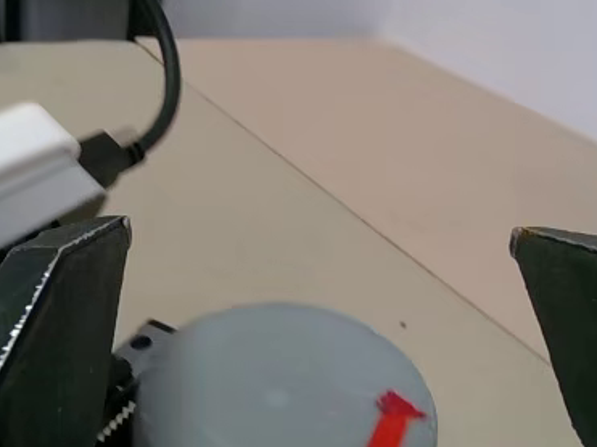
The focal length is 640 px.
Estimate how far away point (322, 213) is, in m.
0.441
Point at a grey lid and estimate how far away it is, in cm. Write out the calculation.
Position in the image: (259, 412)
Endpoints: (141, 381), (434, 442)
Apparent size = √((434 − 141)² + (442 − 381)²) = 299 px
Actual size ≈ 4.6 cm
Depth = focal length × actual size ÷ apparent size = 640 × 4.6 ÷ 299 = 9.8 cm
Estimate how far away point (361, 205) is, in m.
0.460
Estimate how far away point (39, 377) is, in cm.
6.6
